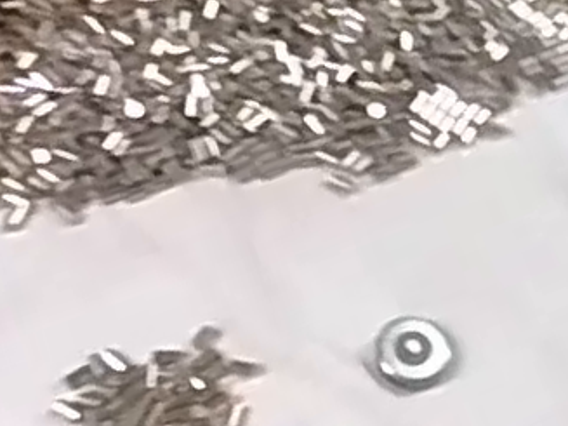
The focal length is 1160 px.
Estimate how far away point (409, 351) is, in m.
0.475
